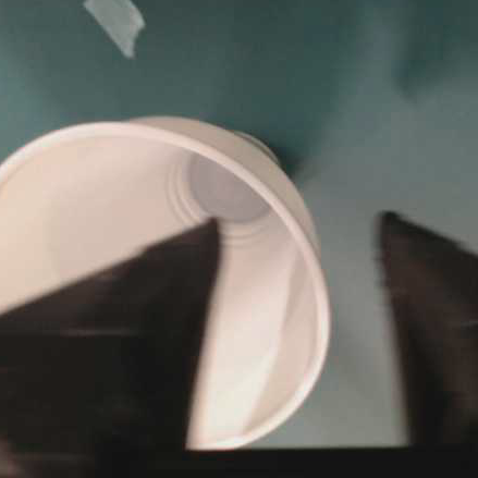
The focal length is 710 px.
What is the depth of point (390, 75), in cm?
19.8
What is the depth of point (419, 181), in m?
0.210
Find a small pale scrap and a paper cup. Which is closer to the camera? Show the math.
Small pale scrap: at (109, 4), depth ≈ 20.1 cm
Paper cup: at (89, 194), depth ≈ 17.9 cm
Depths: 17.9 < 20.1
Closer to the camera: paper cup
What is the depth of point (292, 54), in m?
0.200
